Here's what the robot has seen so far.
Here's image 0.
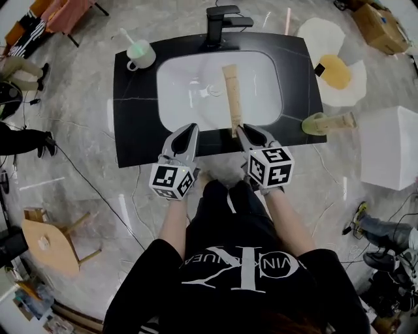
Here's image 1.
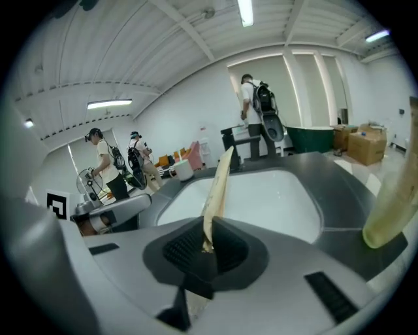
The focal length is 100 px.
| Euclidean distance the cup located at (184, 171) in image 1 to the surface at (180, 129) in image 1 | 9.6 ft. |
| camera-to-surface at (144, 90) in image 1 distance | 6.5 ft. |
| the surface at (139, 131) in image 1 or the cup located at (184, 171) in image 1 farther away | The surface at (139, 131) in image 1. |
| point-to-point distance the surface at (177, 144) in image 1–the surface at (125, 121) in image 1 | 8.6 ft. |
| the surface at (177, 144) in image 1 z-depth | 10.6 ft. |
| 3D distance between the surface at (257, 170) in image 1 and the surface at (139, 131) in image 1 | 15.8 ft. |
